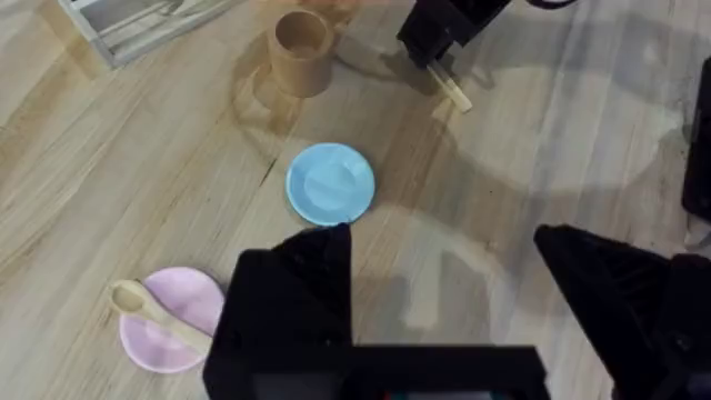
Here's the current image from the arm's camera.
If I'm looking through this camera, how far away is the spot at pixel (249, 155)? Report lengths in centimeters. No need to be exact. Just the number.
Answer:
37
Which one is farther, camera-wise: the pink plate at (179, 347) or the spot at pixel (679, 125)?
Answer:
spot at pixel (679, 125)
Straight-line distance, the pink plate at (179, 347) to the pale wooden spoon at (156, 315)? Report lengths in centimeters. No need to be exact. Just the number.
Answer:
3
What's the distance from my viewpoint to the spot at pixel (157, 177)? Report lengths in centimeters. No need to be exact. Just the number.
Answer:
36
